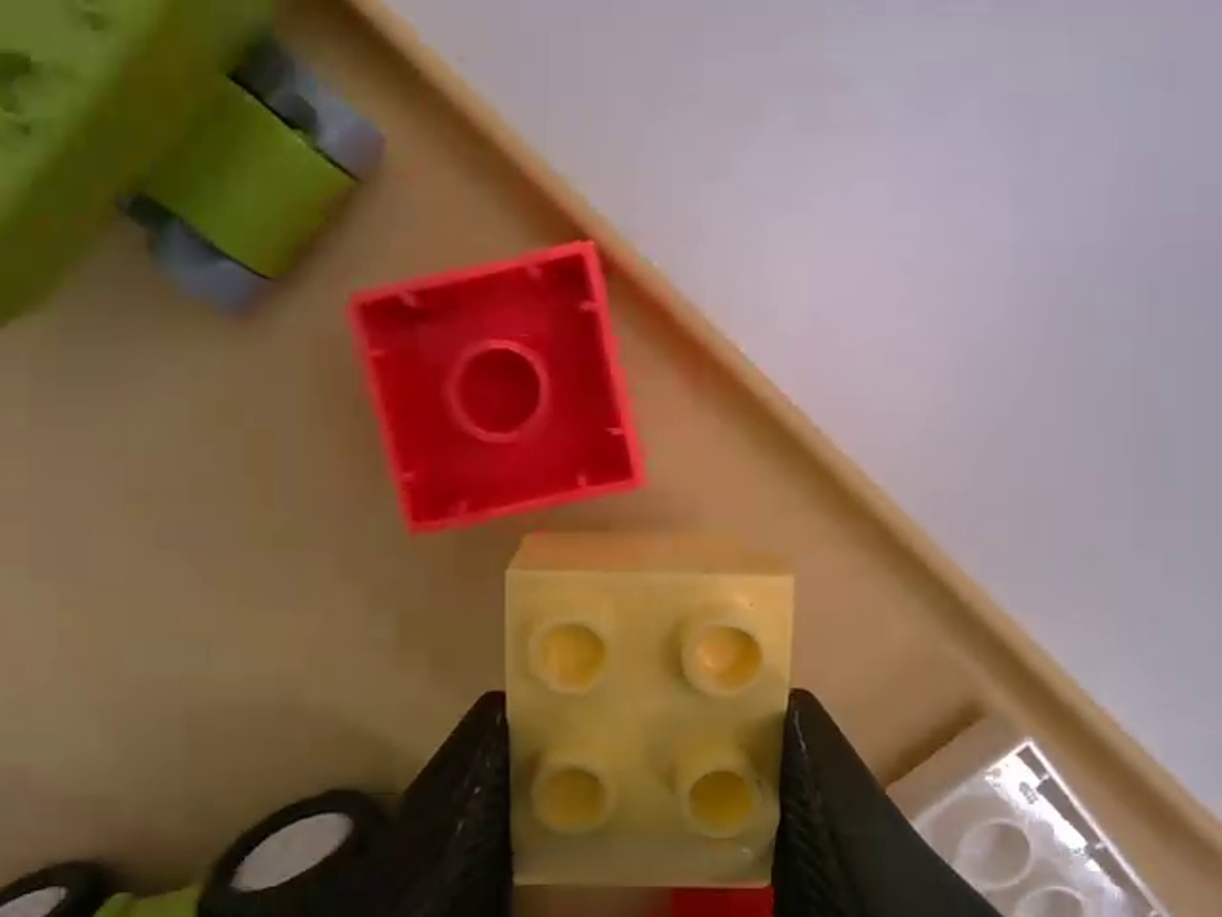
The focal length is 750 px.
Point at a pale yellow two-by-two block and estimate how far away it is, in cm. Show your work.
Position in the image: (646, 640)
Edge pixels: (508, 710), (783, 710)
Size in pixels = 783 - 508 = 275 px
Physical size: about 3.2 cm
Depth = focal length * physical size / size in pixels = 750 * 3.2 / 275 = 8.7 cm
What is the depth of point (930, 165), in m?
0.12
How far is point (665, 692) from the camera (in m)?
0.09
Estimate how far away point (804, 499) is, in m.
0.12
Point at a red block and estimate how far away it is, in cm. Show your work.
Position in the image: (489, 362)
Edge pixels: (471, 271), (527, 509)
Size in pixels = sqrt((527 - 471)^2 + (509 - 271)^2) = 244 px
Physical size: about 3.1 cm
Depth = focal length * physical size / size in pixels = 750 * 3.1 / 244 = 9.5 cm
